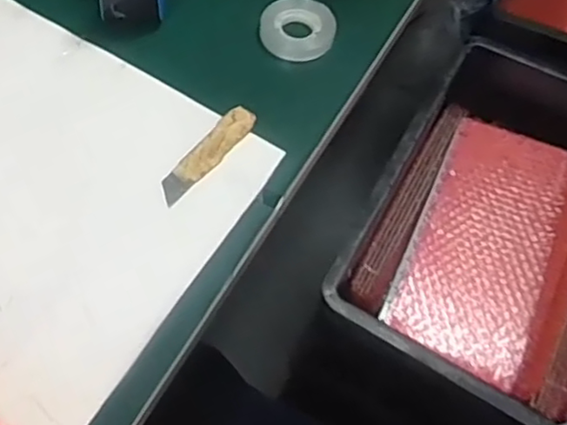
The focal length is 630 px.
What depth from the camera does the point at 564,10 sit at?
3.787 feet

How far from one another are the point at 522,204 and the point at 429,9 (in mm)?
800

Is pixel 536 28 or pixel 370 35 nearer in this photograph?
pixel 370 35

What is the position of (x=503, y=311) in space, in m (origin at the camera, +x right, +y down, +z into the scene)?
(0.218, 0.096, 0.737)

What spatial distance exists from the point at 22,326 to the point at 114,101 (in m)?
0.175

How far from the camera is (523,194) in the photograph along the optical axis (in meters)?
0.808

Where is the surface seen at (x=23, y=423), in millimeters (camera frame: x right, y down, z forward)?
(-139, 113, 335)

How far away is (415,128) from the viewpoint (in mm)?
747

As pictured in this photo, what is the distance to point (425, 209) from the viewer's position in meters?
0.802

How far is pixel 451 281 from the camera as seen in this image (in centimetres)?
75.0

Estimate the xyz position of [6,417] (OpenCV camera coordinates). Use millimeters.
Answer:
(-149, 110, 334)

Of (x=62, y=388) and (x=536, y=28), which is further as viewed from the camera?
(x=536, y=28)

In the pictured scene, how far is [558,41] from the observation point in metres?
0.847

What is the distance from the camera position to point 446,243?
0.772 m

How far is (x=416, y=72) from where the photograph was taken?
144.7 centimetres

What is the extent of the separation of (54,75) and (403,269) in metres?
0.461

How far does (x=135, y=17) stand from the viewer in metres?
0.464

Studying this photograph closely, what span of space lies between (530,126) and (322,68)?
50.8 centimetres

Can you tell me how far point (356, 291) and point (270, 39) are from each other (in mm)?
358

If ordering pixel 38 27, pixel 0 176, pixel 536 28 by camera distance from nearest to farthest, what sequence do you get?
1. pixel 0 176
2. pixel 38 27
3. pixel 536 28

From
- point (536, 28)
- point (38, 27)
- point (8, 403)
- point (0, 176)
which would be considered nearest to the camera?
point (8, 403)

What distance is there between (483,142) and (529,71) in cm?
9.8

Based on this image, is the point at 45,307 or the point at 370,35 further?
the point at 370,35
